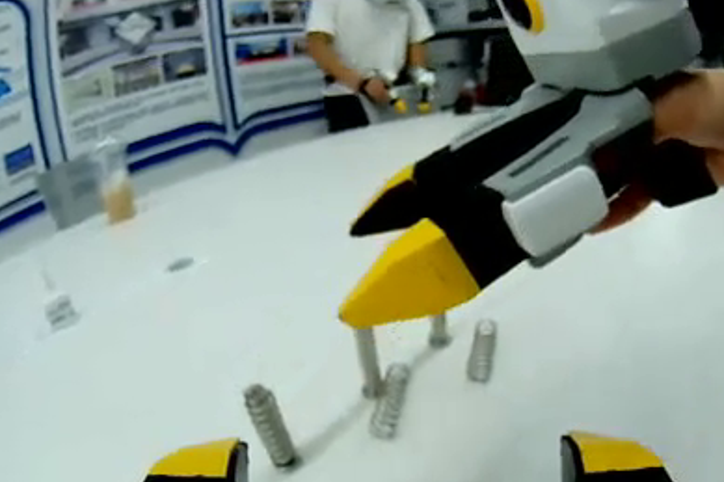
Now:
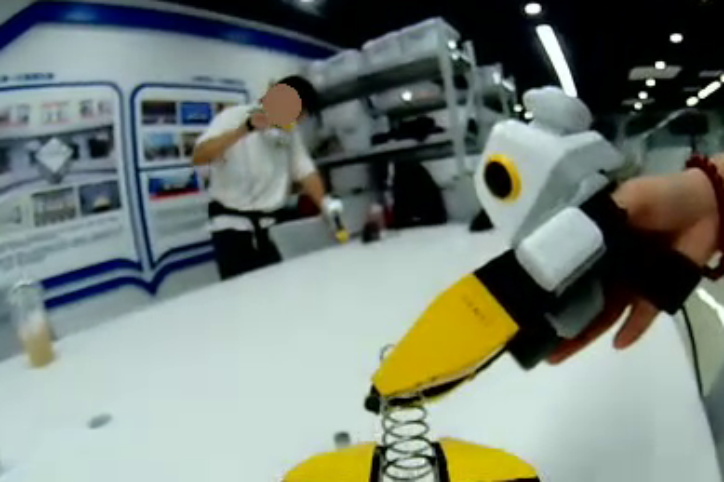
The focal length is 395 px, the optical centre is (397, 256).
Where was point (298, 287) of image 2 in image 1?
[383, 150]
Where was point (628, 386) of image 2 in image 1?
[703, 292]
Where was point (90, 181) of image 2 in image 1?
[174, 49]
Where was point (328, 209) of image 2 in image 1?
[418, 81]
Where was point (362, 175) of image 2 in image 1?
[456, 50]
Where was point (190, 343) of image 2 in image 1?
[276, 194]
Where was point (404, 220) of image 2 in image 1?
[498, 98]
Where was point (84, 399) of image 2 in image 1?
[163, 248]
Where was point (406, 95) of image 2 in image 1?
out of view
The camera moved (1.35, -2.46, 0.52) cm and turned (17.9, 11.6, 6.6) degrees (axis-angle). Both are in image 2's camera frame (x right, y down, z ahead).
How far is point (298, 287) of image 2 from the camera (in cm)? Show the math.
In image 1: (383, 150)
Lens distortion: small
Without the rotation = (383, 150) rotated by (-17.9, -11.6, -6.6) degrees = (297, 282)
Parallax in y = 282 - 287 = -5 px, too small to triangulate
Estimated depth ≈ 97.4 cm
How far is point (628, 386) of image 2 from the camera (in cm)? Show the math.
In image 1: (703, 292)
Lens distortion: too large to triangulate
Estimated depth ≈ 31.8 cm
